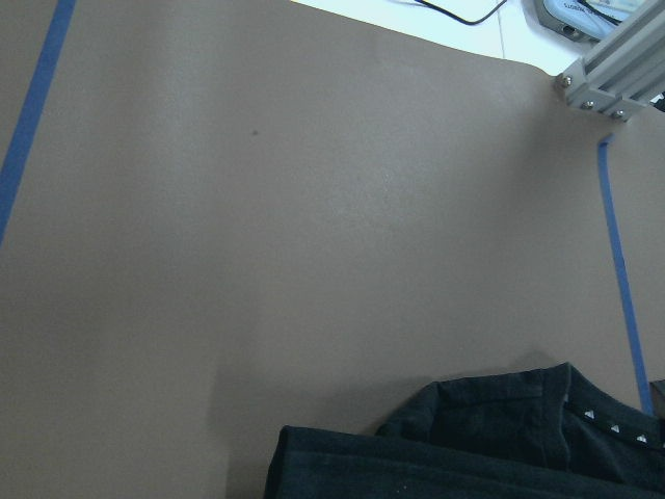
Identify the one closer to the camera: the surface at (x=105, y=57) or the surface at (x=482, y=214).
Answer:
Going with the surface at (x=105, y=57).
i need the depth for the surface at (x=88, y=449)
I need it in centimeters.
Answer:
It's about 22.1 centimetres away.
Distance from camera: which is greater, the surface at (x=241, y=278) or the surface at (x=593, y=377)?
Answer:
My answer is the surface at (x=593, y=377).
So how far away from us is the surface at (x=41, y=216) in this picture? I need it in centimeters.
Answer:
24.8 centimetres.
From the camera, how far is the surface at (x=118, y=67)? I need it in centimeters.
Answer:
It's roughly 29.0 centimetres from the lens.
